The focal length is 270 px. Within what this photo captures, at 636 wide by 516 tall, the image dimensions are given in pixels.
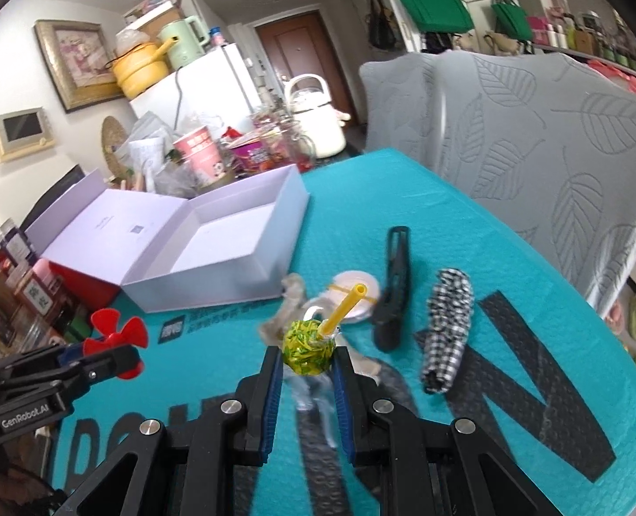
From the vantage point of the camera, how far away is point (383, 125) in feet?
2.625

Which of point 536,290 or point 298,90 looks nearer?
point 536,290

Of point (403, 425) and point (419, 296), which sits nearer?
point (403, 425)

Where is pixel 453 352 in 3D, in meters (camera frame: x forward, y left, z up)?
(0.148, -0.085, -0.057)

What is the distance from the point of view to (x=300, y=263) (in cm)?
30.4

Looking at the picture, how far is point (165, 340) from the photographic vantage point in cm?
27.4

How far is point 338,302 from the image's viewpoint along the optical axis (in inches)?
8.80

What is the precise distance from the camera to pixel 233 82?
35.45 inches

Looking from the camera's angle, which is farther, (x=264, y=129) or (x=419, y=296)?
(x=264, y=129)

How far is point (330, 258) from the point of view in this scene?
0.961 ft

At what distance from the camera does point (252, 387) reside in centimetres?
8.4

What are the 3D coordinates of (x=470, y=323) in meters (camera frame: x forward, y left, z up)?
(0.181, -0.117, -0.047)

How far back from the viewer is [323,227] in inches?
13.63

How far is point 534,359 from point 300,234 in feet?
0.967

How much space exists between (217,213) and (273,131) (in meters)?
0.207

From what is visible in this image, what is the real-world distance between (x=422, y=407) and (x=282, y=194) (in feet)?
0.906

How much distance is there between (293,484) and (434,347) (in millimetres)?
129
